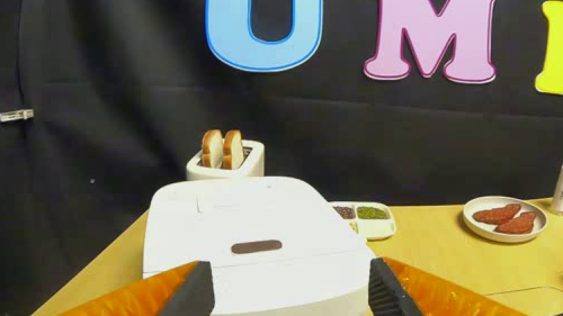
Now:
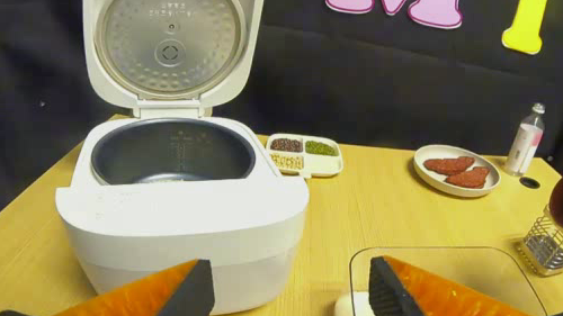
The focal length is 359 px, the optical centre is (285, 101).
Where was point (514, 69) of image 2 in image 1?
[549, 112]
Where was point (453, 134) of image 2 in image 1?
[499, 186]
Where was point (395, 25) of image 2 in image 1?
[433, 86]
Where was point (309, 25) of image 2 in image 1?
[351, 95]
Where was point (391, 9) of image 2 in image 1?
[427, 71]
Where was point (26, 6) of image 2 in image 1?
[69, 83]
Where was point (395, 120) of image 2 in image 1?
[442, 180]
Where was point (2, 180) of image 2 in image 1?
[52, 250]
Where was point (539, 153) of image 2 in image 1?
out of view
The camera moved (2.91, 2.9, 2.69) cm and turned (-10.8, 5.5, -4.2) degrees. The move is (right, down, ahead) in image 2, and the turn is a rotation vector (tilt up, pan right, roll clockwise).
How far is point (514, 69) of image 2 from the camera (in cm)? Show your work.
In image 1: (549, 112)
Lens distortion: too large to triangulate
Estimated depth ~ 88.0 cm
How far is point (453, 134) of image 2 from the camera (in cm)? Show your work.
In image 1: (499, 186)
Lens distortion: too large to triangulate
Estimated depth ~ 93.1 cm
